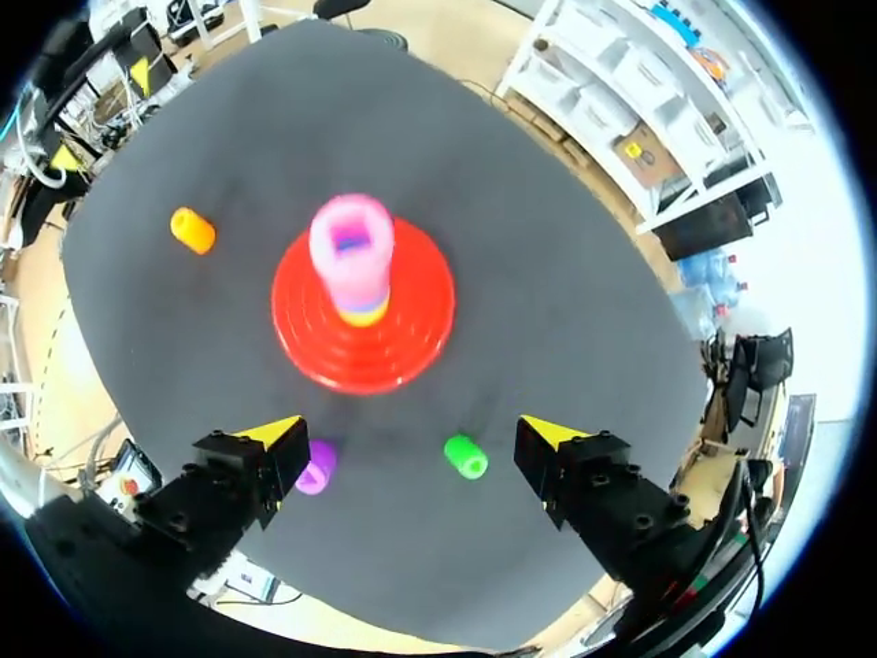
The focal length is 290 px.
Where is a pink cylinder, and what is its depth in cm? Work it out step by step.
Pixel: (351, 229)
Edge pixels: (311, 255), (391, 255)
Span in the image = 391 - 311 = 80 px
True span ≈ 3.2 cm
Depth = focal length × true span / span in the image = 290 × 3.2 / 80 = 11.6 cm
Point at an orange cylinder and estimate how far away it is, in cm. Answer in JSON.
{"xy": [189, 226], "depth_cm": 20.5}
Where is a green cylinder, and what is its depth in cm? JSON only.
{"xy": [467, 458], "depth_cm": 22.2}
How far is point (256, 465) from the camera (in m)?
0.063
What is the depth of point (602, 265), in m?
0.327
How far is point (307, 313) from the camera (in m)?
0.241
